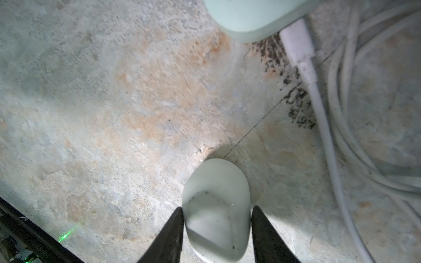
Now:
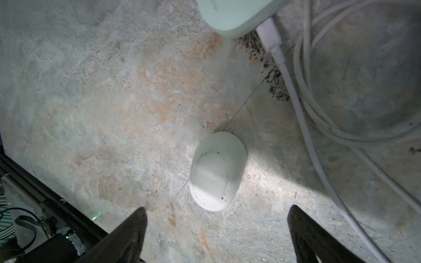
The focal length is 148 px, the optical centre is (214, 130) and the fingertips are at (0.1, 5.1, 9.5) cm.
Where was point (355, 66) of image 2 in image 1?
[408, 93]
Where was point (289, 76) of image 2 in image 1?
[320, 99]
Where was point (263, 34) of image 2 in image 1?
[289, 41]
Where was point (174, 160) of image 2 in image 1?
[161, 185]
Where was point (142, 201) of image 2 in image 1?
[121, 227]
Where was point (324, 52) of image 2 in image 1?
[368, 72]
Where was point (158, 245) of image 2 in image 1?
out of view
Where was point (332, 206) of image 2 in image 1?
[356, 257]
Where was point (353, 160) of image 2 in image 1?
[389, 208]
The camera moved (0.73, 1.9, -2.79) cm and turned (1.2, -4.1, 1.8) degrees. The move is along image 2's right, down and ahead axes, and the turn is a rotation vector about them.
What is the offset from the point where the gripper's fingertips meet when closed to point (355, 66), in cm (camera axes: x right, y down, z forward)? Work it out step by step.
Same point in image 1: (408, 93)
Lens distortion: small
Corrected for the turn = (408, 93) rotated by (-1.2, 4.1, -1.8) degrees = (437, 86)
Disparity in x = 437 - 355 = 82 px
Pixels from centre = 437 - 214 = 223 px
Depth = (focal length * move right - pixels from centre * move ahead) / disparity = (148 * 0.73 - 223 * (-2.79)) / 82 = (108.04 - (-622.17)) / 82 = 730.21 / 82 = 8.9 cm
Right of the camera: about 8.5 cm
Down from the camera: about -3.6 cm
From the fingertips = (right, down, depth) - fingertips = (8.5, -3.6, 8.9) - (0.1, 5.1, 9.5) = (8.4, -8.7, -0.6) cm
Between the fingers? no
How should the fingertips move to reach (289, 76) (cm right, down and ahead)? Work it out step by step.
Same point in image 1: (320, 99)
Lens distortion: small
Corrected for the turn = (320, 99) rotated by (-1.2, 4.1, -1.8) degrees = (335, 97)
Disparity in x = 335 - 289 = 46 px
Pixels from centre = 335 - 214 = 121 px
Depth = (focal length * move right - pixels from centre * move ahead) / disparity = (148 * 0.73 - 121 * (-2.79)) / 46 = (108.04 - (-337.59)) / 46 = 445.63 / 46 = 9.7 cm
Right of the camera: about 5.0 cm
Down from the camera: about -3.3 cm
From the fingertips = (right, down, depth) - fingertips = (5.0, -3.3, 9.7) - (0.1, 5.1, 9.5) = (4.9, -8.4, 0.2) cm
Between the fingers? no
